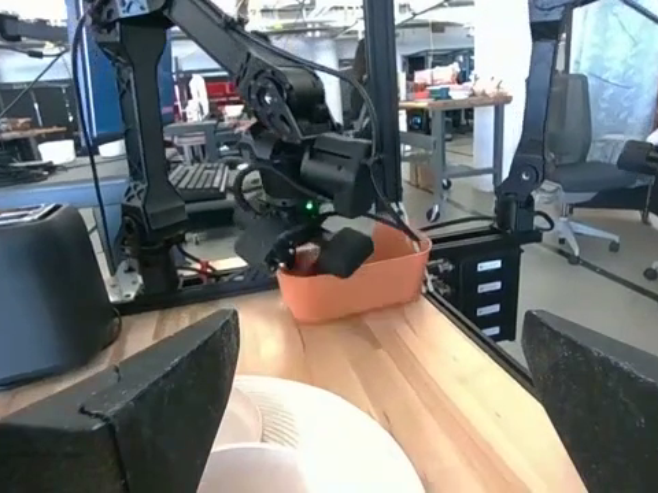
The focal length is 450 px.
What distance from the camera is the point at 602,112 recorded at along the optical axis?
10.794 ft

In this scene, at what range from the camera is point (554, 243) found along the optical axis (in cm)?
306.6

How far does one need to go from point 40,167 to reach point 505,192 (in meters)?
1.046

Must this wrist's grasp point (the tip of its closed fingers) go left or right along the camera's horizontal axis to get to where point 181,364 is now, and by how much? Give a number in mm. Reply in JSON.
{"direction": "left", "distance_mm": 39}

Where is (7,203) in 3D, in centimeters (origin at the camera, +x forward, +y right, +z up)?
(91.6, -65.4, 8.8)

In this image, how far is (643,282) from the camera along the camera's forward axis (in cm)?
239.1

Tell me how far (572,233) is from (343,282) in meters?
3.029

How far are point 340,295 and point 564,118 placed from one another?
3090 millimetres

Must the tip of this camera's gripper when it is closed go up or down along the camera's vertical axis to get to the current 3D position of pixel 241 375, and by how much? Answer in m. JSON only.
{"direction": "down", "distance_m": 0.116}

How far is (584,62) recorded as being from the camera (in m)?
3.274

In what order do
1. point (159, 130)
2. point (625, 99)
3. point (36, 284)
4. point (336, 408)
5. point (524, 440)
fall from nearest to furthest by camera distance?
point (524, 440) < point (336, 408) < point (36, 284) < point (159, 130) < point (625, 99)

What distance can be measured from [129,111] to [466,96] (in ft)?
11.096

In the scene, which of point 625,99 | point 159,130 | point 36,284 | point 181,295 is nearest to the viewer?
point 36,284

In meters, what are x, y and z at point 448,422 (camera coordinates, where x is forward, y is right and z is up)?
(0.375, 0.103, -0.151)

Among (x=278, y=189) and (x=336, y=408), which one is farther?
(x=278, y=189)

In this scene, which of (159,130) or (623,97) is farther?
(623,97)

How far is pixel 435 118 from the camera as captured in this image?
3.539 metres

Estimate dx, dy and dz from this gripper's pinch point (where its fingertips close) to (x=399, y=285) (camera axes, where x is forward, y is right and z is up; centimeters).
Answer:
(47.7, 8.0, -3.2)

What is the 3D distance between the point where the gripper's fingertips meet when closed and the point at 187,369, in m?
0.049

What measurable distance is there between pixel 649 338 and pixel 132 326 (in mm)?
2130

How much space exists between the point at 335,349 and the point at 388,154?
0.313 m

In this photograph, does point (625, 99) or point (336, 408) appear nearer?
point (336, 408)

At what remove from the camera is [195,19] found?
47.7 cm

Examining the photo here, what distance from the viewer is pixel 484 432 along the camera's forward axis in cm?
36.0

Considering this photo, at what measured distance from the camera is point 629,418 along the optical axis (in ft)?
0.232

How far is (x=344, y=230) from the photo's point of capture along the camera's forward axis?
0.520 m

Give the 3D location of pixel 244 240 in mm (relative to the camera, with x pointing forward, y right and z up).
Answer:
(518, -97, 7)
